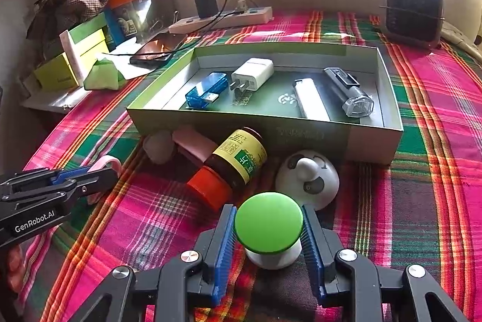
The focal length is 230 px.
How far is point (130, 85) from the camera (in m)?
0.33
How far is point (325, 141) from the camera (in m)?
0.16
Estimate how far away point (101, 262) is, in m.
0.13
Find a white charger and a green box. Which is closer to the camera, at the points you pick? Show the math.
White charger: pixel (255, 72), depth ≈ 24.2 cm
Green box: pixel (371, 139), depth ≈ 14.9 cm
Comparison: 14.9 < 24.2
Closer: green box
